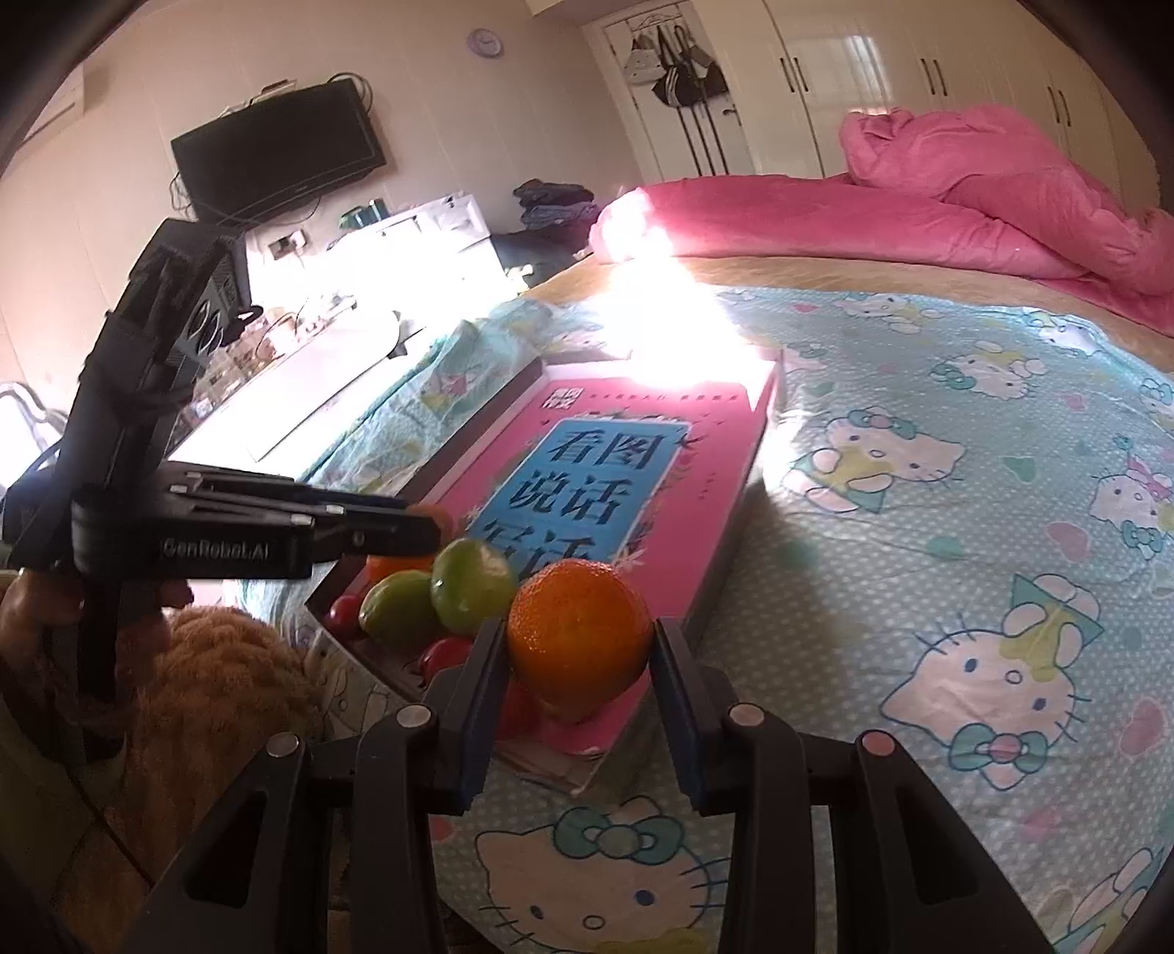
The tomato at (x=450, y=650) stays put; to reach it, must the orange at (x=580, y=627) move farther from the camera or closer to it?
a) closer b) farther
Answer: b)
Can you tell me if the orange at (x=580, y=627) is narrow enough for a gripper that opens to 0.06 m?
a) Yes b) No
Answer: a)
